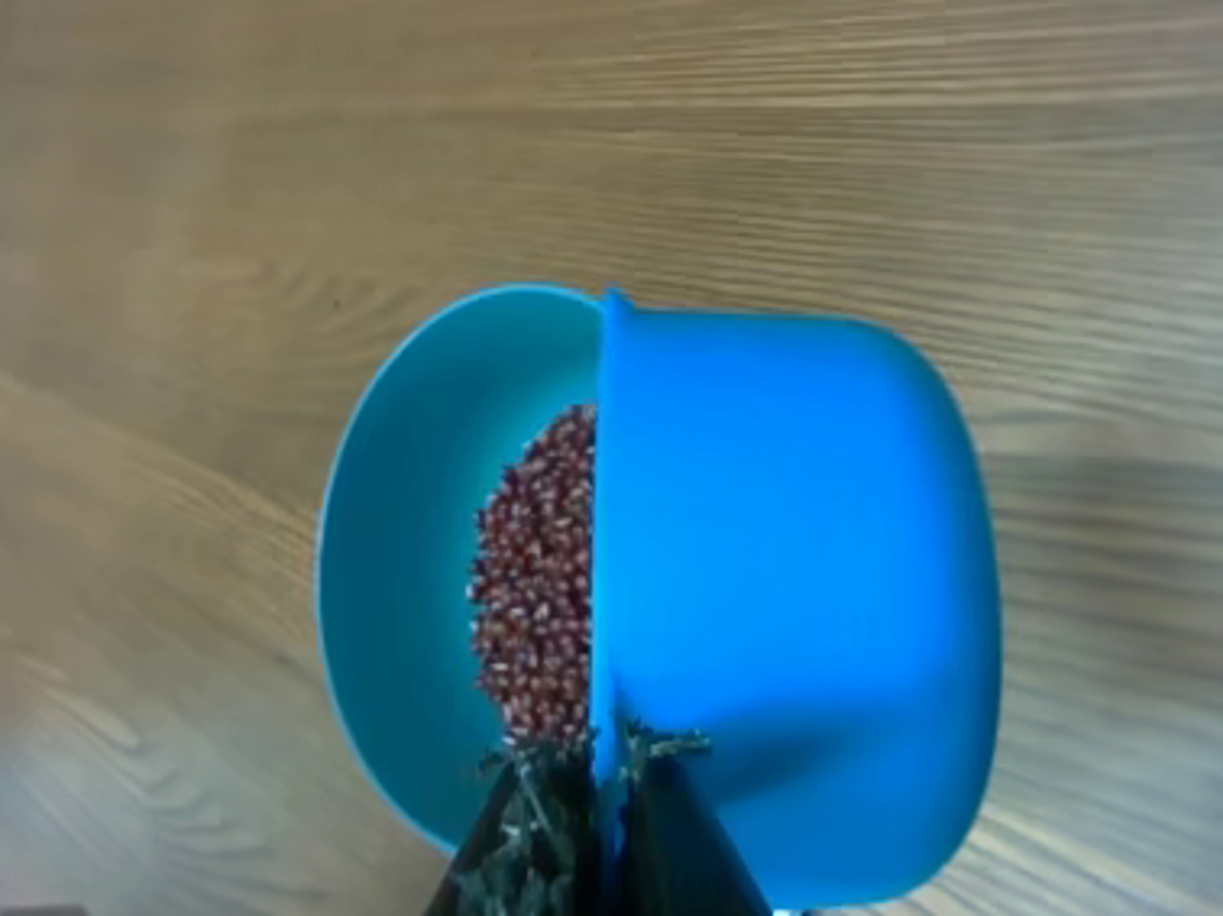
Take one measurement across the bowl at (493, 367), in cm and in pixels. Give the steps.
Real size ≈ 16.0 cm
Edges: (369, 778), (502, 285)
Size in the image = √((502 - 369)² + (778 - 285)²) = 511 px
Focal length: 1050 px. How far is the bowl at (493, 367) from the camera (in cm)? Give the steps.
Depth = focal length · real size / size in the image = 1050 · 16.0 / 511 = 32.9 cm
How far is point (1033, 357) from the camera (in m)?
0.322
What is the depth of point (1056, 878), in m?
0.297
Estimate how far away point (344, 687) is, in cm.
34.5
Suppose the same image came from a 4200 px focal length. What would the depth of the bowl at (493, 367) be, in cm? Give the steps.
Depth = focal length · real size / size in the image = 4200 · 16.0 / 511 = 131.5 cm
